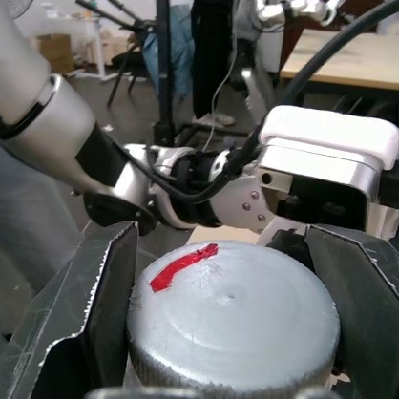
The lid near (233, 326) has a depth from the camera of 7.5 cm.
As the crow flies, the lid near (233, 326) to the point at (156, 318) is 1.6 cm.
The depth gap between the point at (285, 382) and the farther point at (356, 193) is 5.9 cm.
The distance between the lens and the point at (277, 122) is 14.5 cm.
